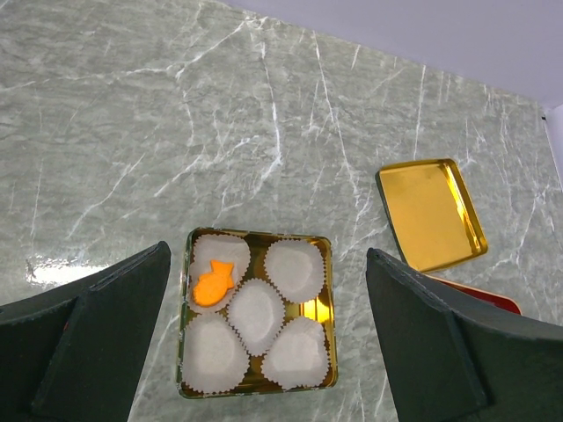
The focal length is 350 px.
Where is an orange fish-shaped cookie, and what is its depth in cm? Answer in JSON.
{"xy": [212, 283], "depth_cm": 38.8}
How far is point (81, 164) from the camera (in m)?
0.398
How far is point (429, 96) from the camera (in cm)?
65.0
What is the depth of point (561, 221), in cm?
68.2
